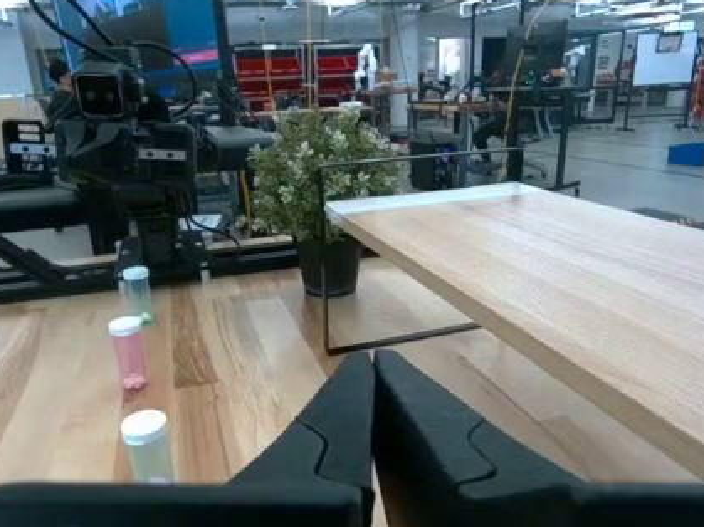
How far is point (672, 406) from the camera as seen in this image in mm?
174

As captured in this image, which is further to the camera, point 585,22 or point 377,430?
point 585,22

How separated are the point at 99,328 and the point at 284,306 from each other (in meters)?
0.210

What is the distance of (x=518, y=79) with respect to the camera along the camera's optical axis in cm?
372.4

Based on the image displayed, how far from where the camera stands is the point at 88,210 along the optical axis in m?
1.107

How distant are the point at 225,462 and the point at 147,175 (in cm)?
30.9

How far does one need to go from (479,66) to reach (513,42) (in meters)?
0.338

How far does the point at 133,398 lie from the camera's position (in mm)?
455

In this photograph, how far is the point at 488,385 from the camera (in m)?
0.468

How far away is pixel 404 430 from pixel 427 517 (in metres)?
0.013

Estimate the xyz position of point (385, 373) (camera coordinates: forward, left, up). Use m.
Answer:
(0.091, -0.006, -0.019)

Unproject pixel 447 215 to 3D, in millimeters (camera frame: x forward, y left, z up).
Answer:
(417, -71, 35)

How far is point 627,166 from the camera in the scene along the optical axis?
4448 mm

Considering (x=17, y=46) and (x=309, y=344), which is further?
(x=17, y=46)

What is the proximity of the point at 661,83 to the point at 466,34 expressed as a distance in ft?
5.134

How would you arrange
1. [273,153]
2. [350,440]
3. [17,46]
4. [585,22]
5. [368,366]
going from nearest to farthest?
[350,440] < [368,366] < [273,153] < [17,46] < [585,22]

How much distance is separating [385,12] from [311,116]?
391.8cm

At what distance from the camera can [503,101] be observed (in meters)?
3.914

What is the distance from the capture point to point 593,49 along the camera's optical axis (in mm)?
4131

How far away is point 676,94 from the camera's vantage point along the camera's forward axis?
14.668 ft

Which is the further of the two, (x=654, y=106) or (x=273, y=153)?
(x=654, y=106)

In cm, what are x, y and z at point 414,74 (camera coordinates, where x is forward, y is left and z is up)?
(423.1, -46.4, 142.9)

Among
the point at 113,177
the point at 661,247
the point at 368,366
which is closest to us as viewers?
the point at 368,366
